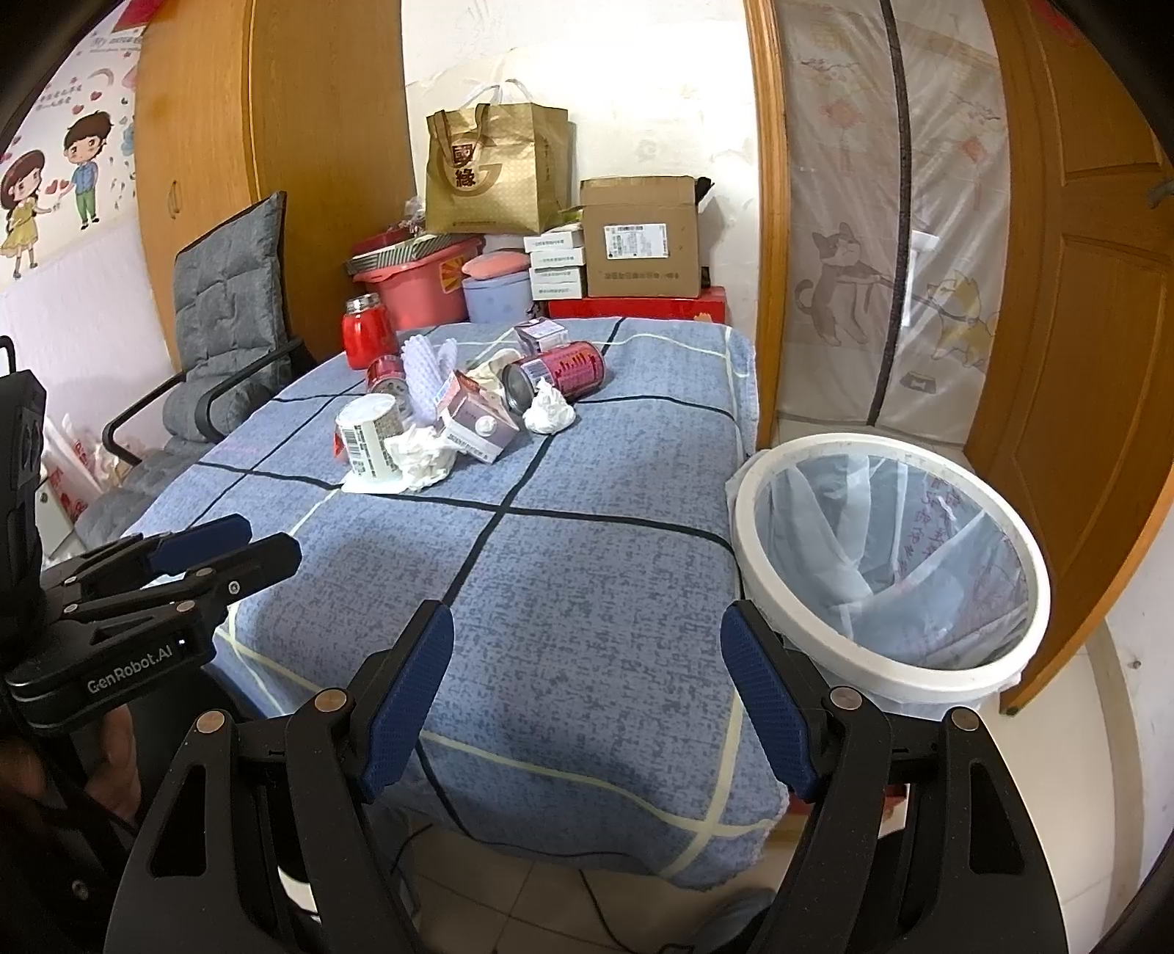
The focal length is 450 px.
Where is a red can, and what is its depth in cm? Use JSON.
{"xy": [577, 369], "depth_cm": 39.7}
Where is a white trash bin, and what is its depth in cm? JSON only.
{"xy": [874, 551], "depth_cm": 36.1}
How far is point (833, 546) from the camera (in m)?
0.369
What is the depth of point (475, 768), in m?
0.196
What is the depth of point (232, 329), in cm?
61.3
